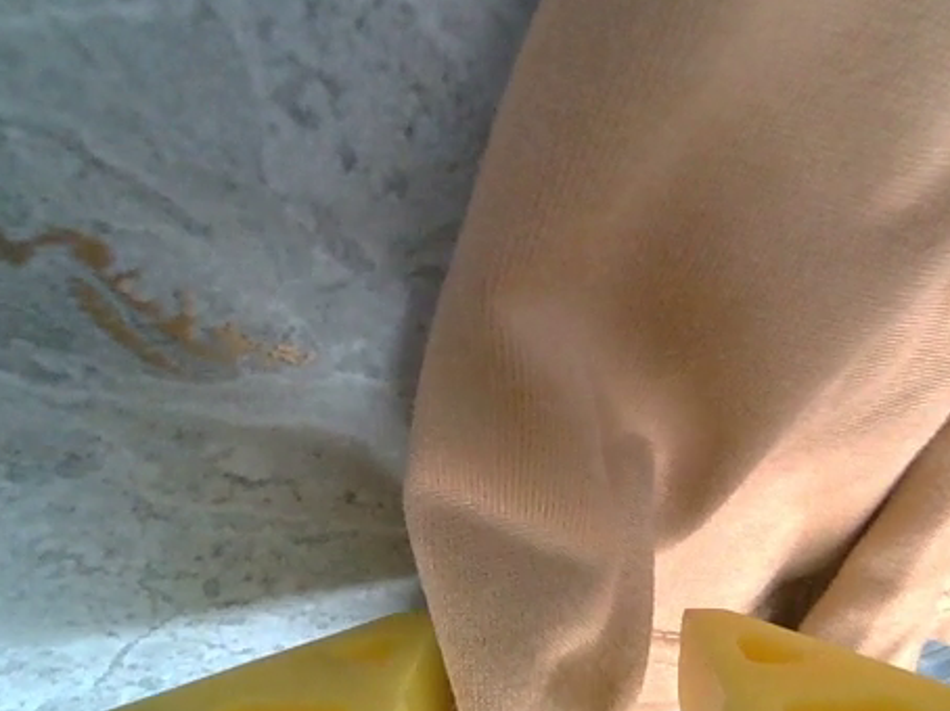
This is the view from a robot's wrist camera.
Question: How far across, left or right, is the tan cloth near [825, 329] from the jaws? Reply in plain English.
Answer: Best guess: 1 in to the right.

